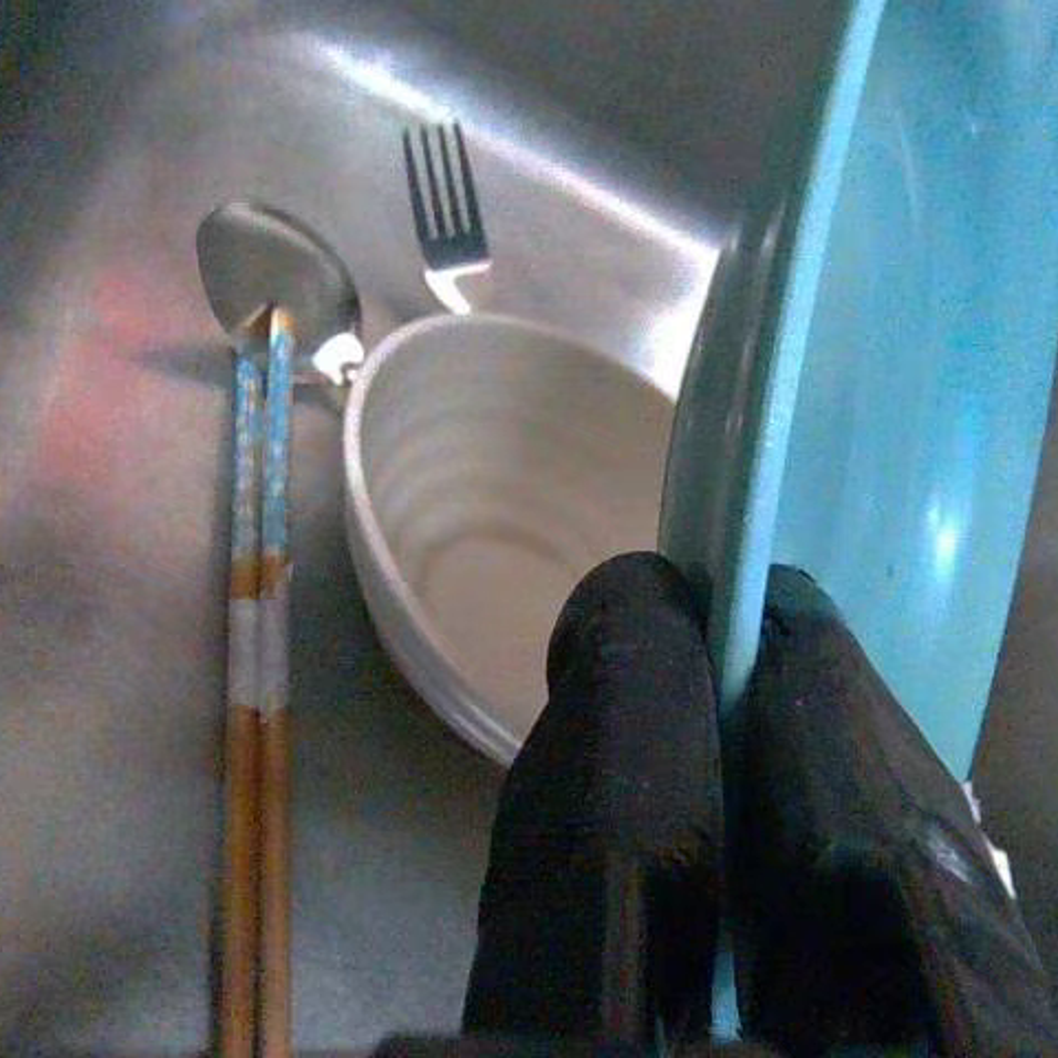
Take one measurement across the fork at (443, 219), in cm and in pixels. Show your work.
Physical size: about 2.3 cm
Edges: (414, 225), (479, 213)
Size in the image = sqrt((479 - 414)^2 + (225 - 213)^2) = 66 px
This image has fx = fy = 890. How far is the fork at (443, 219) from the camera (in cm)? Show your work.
Depth = focal length * physical size / size in the image = 890 * 2.3 / 66 = 31.0 cm
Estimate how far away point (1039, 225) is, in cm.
20.8
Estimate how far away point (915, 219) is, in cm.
18.6
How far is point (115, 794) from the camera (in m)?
0.186
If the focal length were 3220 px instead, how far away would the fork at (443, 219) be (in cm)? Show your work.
Depth = focal length * physical size / size in the image = 3220 * 2.3 / 66 = 112.2 cm
